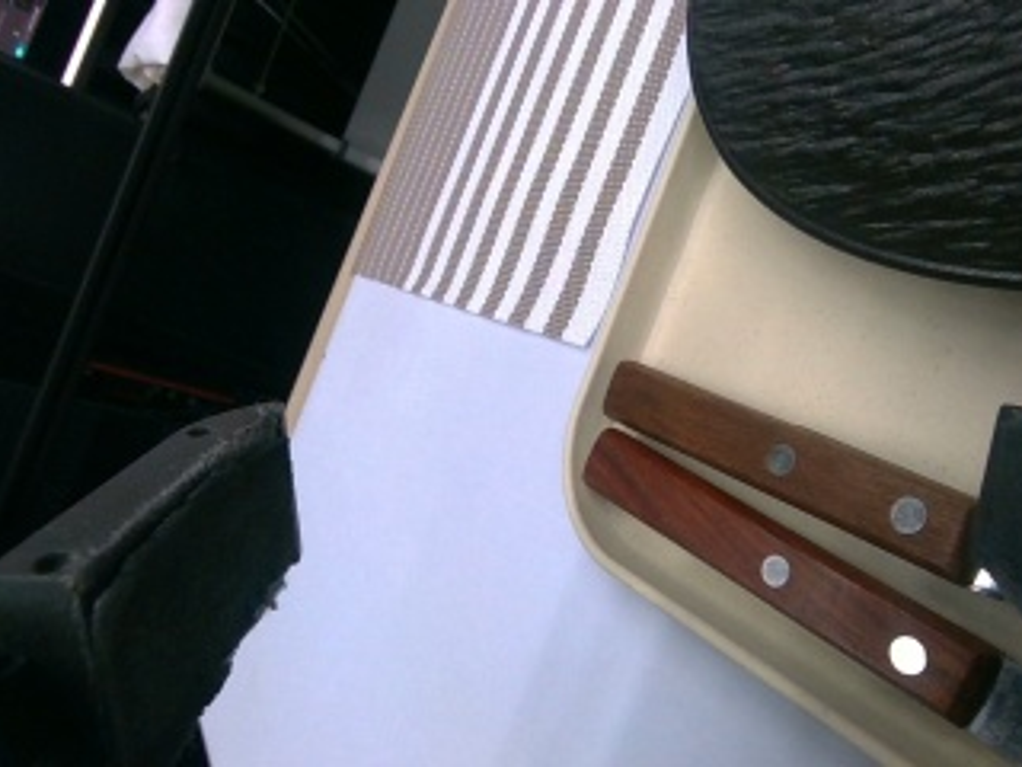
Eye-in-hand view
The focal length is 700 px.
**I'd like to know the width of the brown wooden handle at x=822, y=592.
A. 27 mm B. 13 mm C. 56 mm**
B

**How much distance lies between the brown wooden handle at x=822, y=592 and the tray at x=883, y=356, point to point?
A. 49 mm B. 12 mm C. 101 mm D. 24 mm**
A

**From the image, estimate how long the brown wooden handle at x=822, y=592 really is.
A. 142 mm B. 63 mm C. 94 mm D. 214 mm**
C

